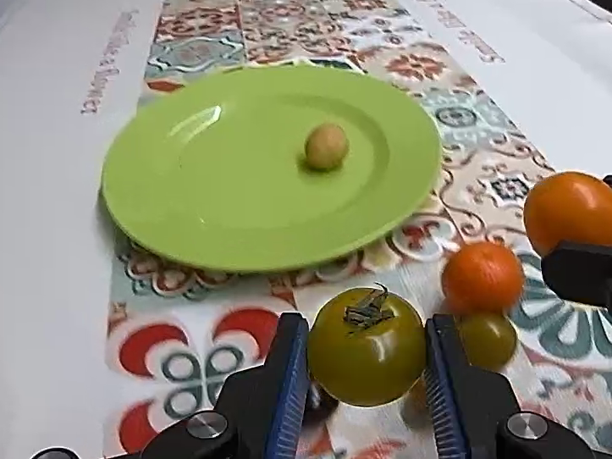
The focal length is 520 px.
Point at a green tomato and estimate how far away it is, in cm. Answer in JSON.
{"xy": [369, 367], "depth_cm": 10.9}
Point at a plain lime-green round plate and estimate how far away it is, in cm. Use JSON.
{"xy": [209, 180], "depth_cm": 32.2}
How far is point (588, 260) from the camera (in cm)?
12.9
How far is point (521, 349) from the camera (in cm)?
23.6
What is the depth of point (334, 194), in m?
0.314
